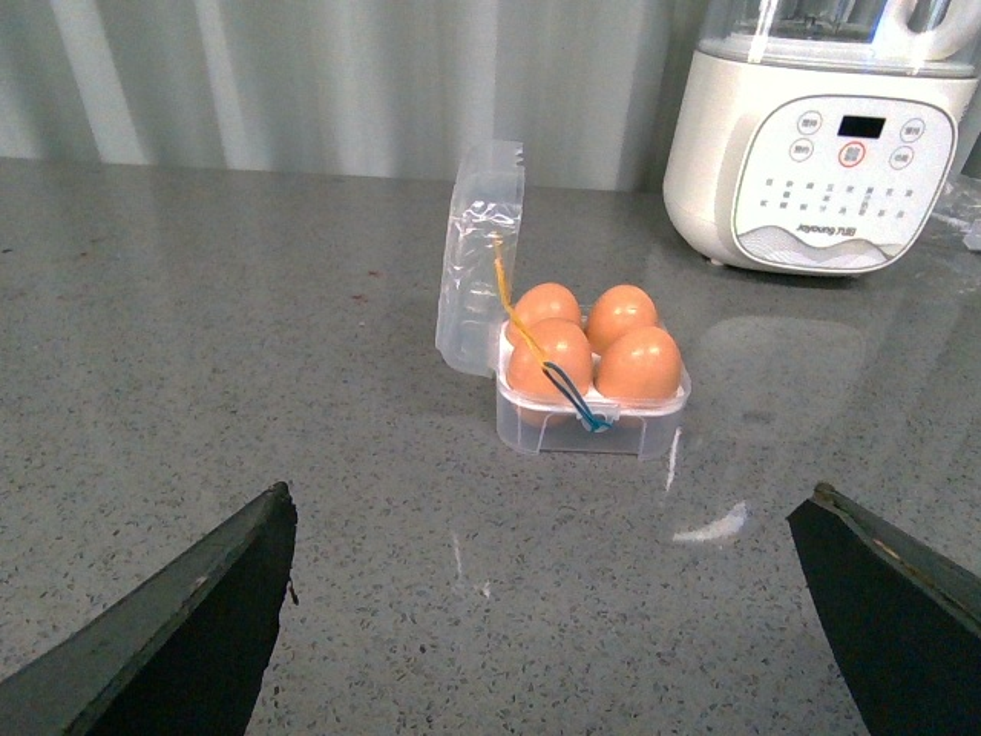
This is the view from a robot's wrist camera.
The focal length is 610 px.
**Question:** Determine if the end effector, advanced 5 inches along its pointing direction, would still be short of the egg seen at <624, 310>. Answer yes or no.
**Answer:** yes

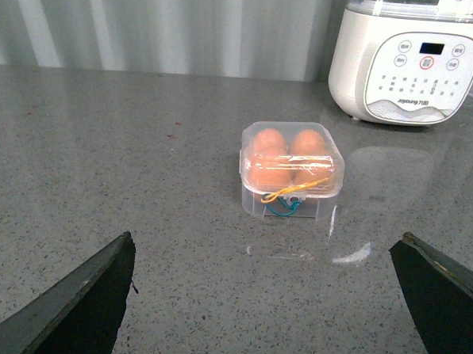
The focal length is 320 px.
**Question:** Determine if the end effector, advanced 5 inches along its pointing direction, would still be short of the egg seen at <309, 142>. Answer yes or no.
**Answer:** yes

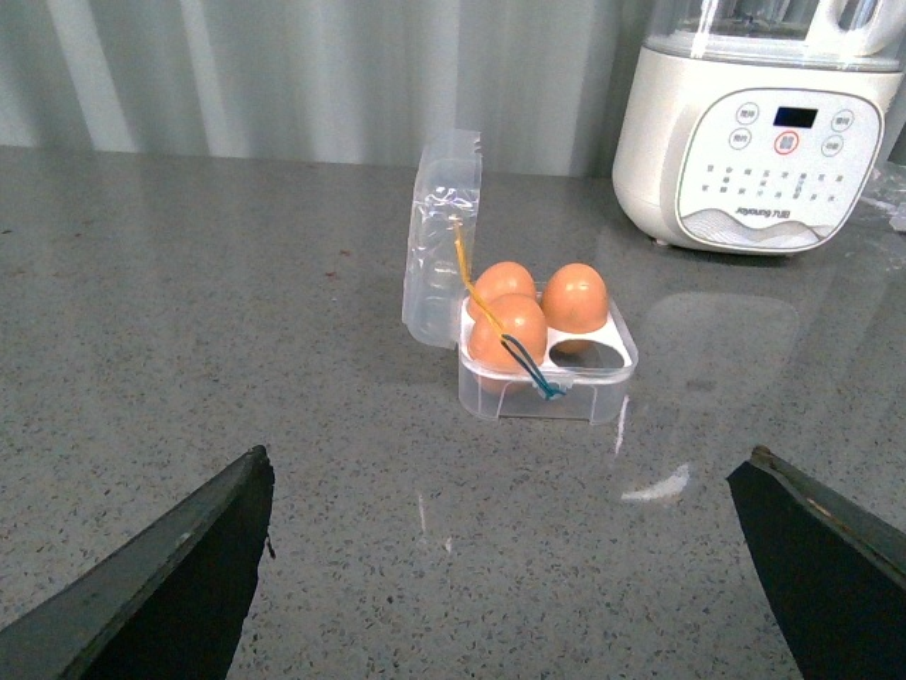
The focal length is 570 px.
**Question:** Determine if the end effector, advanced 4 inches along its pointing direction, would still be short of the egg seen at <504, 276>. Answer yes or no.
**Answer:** yes

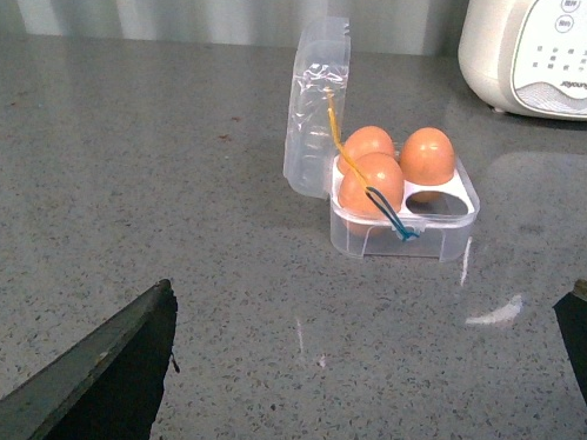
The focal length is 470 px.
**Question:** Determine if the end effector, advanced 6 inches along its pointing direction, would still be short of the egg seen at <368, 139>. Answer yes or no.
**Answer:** yes

